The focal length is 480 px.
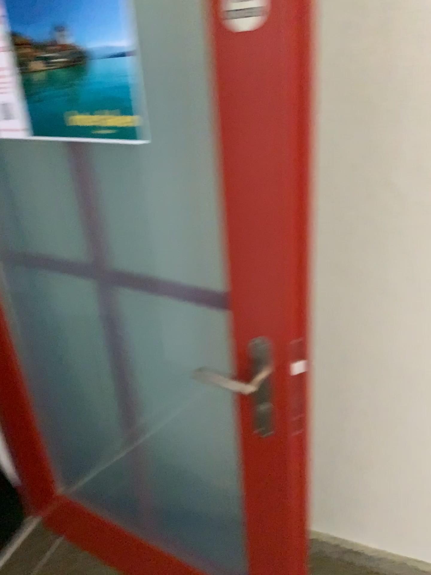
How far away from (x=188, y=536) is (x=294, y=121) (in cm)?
126

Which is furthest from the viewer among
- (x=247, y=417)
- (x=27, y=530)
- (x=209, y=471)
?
(x=27, y=530)

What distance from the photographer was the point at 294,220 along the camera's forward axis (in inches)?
29.6

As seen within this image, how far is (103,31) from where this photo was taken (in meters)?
0.86

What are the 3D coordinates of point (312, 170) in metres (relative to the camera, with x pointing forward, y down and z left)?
(1.07, -0.25, -0.22)

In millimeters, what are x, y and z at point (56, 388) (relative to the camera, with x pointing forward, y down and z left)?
(1501, 335, 494)

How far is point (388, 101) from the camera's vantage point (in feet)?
3.29

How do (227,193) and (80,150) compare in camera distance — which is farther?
(80,150)

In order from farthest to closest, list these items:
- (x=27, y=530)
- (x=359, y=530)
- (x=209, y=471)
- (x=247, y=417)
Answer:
1. (x=27, y=530)
2. (x=359, y=530)
3. (x=209, y=471)
4. (x=247, y=417)

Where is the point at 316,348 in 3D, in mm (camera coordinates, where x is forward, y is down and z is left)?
(1339, 186, -284)

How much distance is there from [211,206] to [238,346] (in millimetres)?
470

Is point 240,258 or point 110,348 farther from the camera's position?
point 110,348

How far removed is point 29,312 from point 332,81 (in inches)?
40.1

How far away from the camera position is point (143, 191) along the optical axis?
4.57 ft

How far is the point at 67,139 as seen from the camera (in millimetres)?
957

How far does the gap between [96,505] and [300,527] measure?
82 centimetres

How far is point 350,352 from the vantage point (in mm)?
1312

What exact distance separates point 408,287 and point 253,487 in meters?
0.58

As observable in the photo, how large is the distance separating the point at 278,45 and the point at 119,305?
726mm

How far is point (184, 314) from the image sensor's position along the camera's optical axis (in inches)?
44.5

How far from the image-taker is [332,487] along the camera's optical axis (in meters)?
1.55

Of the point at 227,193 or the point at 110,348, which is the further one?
the point at 110,348

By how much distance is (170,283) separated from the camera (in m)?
1.01
